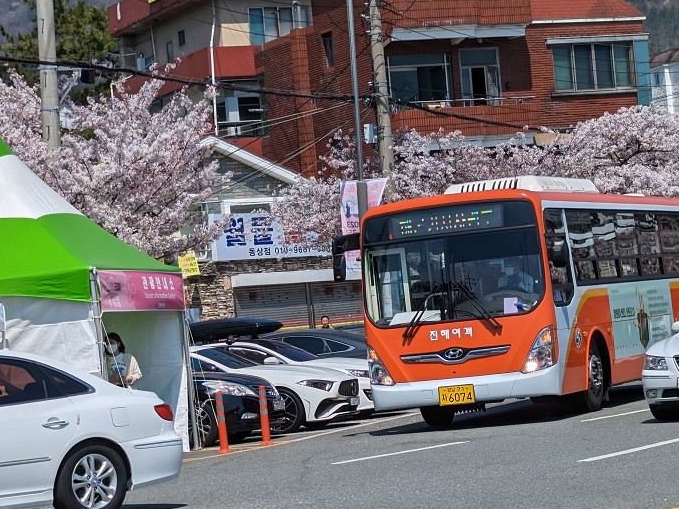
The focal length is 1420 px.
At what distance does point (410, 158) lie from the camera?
44293 mm

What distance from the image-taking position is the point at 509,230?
18.8 metres

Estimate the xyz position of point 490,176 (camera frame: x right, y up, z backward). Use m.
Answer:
(4.75, 2.45, -44.63)

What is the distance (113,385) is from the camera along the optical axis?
12557mm

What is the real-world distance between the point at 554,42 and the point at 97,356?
33999 millimetres

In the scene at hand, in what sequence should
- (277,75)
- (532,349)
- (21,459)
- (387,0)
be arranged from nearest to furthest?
(21,459), (532,349), (387,0), (277,75)

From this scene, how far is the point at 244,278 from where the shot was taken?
49908 millimetres

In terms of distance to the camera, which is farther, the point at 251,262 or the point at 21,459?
the point at 251,262

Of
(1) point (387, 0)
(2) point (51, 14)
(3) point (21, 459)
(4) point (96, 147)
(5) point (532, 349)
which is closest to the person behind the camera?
(3) point (21, 459)

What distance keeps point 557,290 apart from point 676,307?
503cm

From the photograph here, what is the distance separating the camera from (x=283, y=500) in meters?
12.7

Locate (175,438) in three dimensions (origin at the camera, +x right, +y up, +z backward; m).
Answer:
(-1.47, -1.65, -12.75)

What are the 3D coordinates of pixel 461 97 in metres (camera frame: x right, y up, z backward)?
(4.13, 5.31, -48.03)

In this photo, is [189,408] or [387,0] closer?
[189,408]

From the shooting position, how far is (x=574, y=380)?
19000 mm

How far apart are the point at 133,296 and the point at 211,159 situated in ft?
105

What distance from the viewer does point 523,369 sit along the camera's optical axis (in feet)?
60.1

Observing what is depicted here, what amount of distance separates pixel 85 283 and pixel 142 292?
49.2 inches

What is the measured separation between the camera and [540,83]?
161 feet

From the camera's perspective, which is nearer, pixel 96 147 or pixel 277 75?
pixel 96 147

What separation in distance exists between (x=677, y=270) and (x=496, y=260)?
573cm

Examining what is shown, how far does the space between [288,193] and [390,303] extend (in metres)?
29.9

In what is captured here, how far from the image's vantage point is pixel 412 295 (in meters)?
19.1
